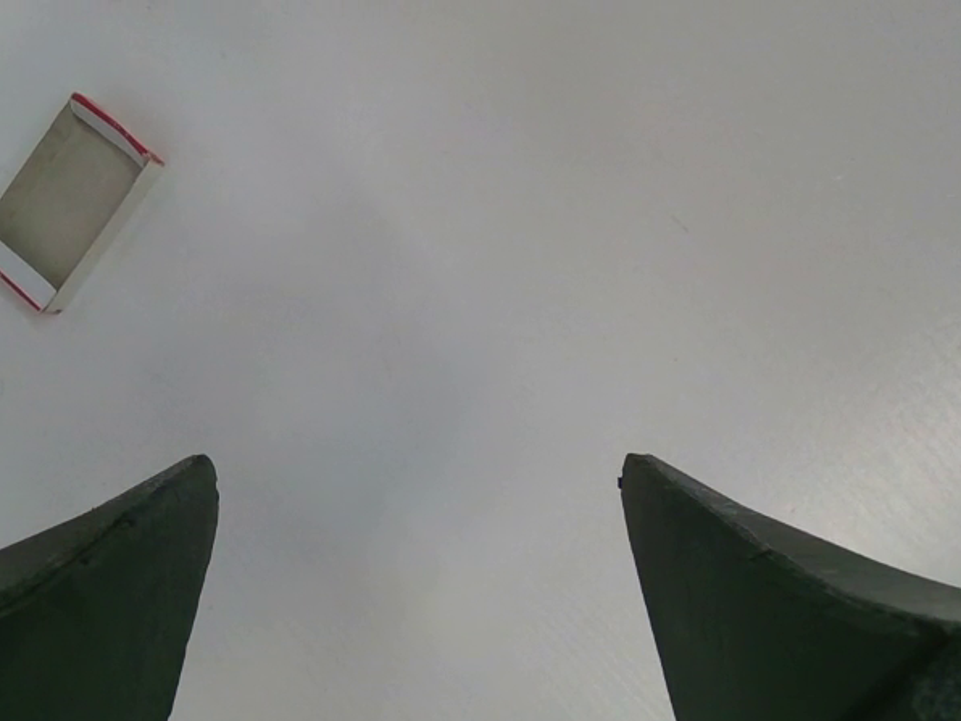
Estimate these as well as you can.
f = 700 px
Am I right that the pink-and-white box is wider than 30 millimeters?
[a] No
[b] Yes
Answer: [b]
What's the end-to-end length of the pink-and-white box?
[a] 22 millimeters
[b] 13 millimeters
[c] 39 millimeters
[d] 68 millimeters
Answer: [d]
